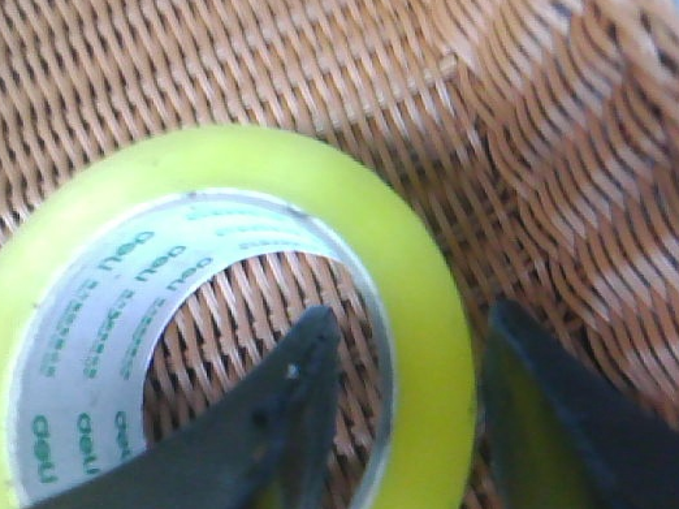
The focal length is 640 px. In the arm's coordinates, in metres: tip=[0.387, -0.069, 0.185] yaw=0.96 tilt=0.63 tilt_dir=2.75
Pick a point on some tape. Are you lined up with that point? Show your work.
Tape: pixel (90, 279)
Where the gripper would land if lowered vertically: (406, 379)
Offset right in the picture ~ -0.073 m
Offset up in the picture ~ 0.019 m
Picture right, in the arm's axes = (cos(yaw), sin(yaw)) = (cos(0.96), sin(0.96)) = (0.574, 0.819)
Picture up, in the arm's axes = (-sin(yaw), cos(yaw)) = (-0.819, 0.574)
Move = offset right * picture right + offset up * picture up = -0.073 * (0.574, 0.819) + 0.019 * (-0.819, 0.574) = (-0.057, -0.049) m
Goal = tip + move = (0.387, -0.069) + (-0.057, -0.049) = (0.330, -0.118) m
Length of the move = sqrt((-0.057)**2 + (-0.049)**2) = 0.075 m
Lined up (within 0.02 m)? 0.075 >= 0.02, so no
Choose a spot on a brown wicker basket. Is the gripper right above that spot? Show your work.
Brown wicker basket: pixel (504, 60)
Where the gripper would land if lowered vertically: (406, 379)
Offset right in the picture ~ 0.020 m
Offset up in the picture ~ 0.081 m
Picture right, in the arm's axes = (cos(yaw), sin(yaw)) = (cos(0.96), sin(0.96)) = (0.574, 0.819)
Picture up, in the arm's axes = (-sin(yaw), cos(yaw)) = (-0.819, 0.574)
Move = offset right * picture right + offset up * picture up = 0.020 * (0.574, 0.819) + 0.081 * (-0.819, 0.574) = (-0.055, 0.063) m
Goal = tip + move = (0.387, -0.069) + (-0.055, 0.063) = (0.332, -0.006) m
Length of the move = sqrt((-0.055)**2 + 0.063**2) = 0.084 m
Lined up (within 0.02 m)? 0.084 >= 0.02, so no
